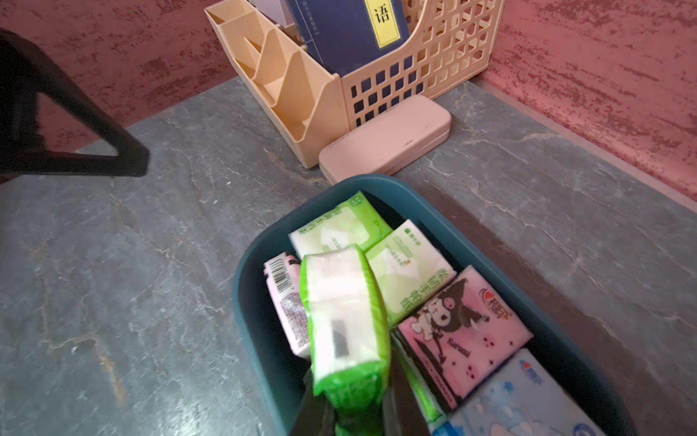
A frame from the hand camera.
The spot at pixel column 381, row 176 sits 24.3 cm from the camera.
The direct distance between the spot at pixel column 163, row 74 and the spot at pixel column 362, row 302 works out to 60.2 cm.
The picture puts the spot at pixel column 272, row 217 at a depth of 32.2 cm.
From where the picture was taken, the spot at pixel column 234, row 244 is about 31.0 cm away.
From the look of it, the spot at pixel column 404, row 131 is 32.0 cm from the camera.
